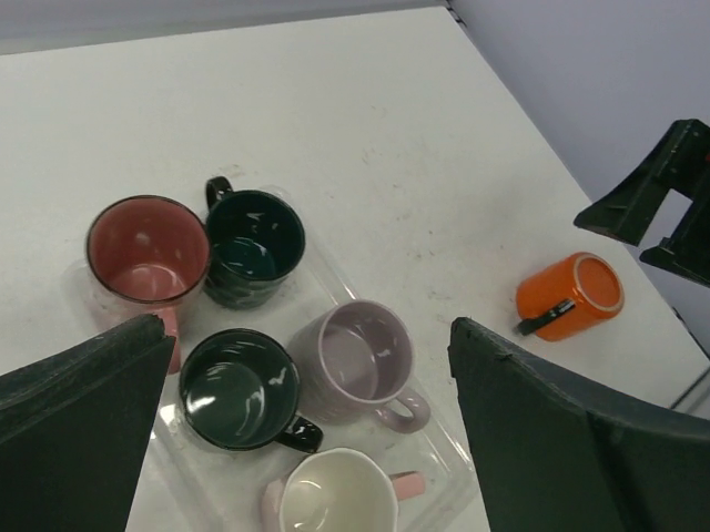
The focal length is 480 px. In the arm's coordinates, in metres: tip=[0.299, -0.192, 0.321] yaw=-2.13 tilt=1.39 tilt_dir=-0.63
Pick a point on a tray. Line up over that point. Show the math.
Tray: pixel (202, 482)
Where the gripper would land: (206, 436)
Error right in the picture ≈ 0.010 m
Error up in the picture ≈ -0.024 m
Picture right, in the arm's axes = (cos(yaw), sin(yaw)) = (cos(-2.13), sin(-2.13)) = (-0.531, -0.848)
Picture up, in the arm's axes = (-sin(yaw), cos(yaw)) = (0.848, -0.531)
Move = error right × picture right + error up × picture up = 0.010 × (-0.531, -0.848) + (-0.024) × (0.848, -0.531) = (-0.026, 0.004) m
Goal = tip + move = (0.299, -0.192) + (-0.026, 0.004) = (0.273, -0.188) m
Length of the move = √((-0.026)² + 0.004²) = 0.026 m
Already lined up (within 0.02 m)? 0.026 ≥ 0.02, so no
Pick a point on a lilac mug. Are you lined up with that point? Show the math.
Lilac mug: pixel (350, 349)
Where the gripper would land: (206, 436)
Error right in the picture ≈ 0.140 m
Error up in the picture ≈ 0.103 m
Picture right, in the arm's axes = (cos(yaw), sin(yaw)) = (cos(-2.13), sin(-2.13)) = (-0.531, -0.848)
Picture up, in the arm's axes = (-sin(yaw), cos(yaw)) = (0.848, -0.531)
Move = error right × picture right + error up × picture up = 0.140 × (-0.531, -0.848) + 0.103 × (0.848, -0.531) = (0.013, -0.173) m
Goal = tip + move = (0.299, -0.192) + (0.013, -0.173) = (0.312, -0.365) m
Length of the move = √(0.013² + (-0.173)²) = 0.173 m
Lined up (within 0.02 m)? 0.173 ≥ 0.02, so no
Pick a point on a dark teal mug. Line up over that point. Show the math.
Dark teal mug: pixel (254, 224)
Where the gripper would land: (206, 436)
Error right in the picture ≈ 0.026 m
Error up in the picture ≈ 0.203 m
Picture right, in the arm's axes = (cos(yaw), sin(yaw)) = (cos(-2.13), sin(-2.13)) = (-0.531, -0.848)
Picture up, in the arm's axes = (-sin(yaw), cos(yaw)) = (0.848, -0.531)
Move = error right × picture right + error up × picture up = 0.026 × (-0.531, -0.848) + 0.203 × (0.848, -0.531) = (0.158, -0.130) m
Goal = tip + move = (0.299, -0.192) + (0.158, -0.130) = (0.457, -0.322) m
Length of the move = √(0.158² + (-0.130)²) = 0.205 m
Already lined up (within 0.02 m)? 0.205 ≥ 0.02, so no
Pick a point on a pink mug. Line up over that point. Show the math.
Pink mug: pixel (146, 237)
Where the gripper would land: (206, 436)
Error right in the picture ≈ -0.066 m
Error up in the picture ≈ 0.152 m
Picture right, in the arm's axes = (cos(yaw), sin(yaw)) = (cos(-2.13), sin(-2.13)) = (-0.531, -0.848)
Picture up, in the arm's axes = (-sin(yaw), cos(yaw)) = (0.848, -0.531)
Move = error right × picture right + error up × picture up = -0.066 × (-0.531, -0.848) + 0.152 × (0.848, -0.531) = (0.164, -0.025) m
Goal = tip + move = (0.299, -0.192) + (0.164, -0.025) = (0.463, -0.217) m
Length of the move = √(0.164² + (-0.025)²) = 0.166 m
Already lined up (within 0.02 m)? 0.166 ≥ 0.02, so no
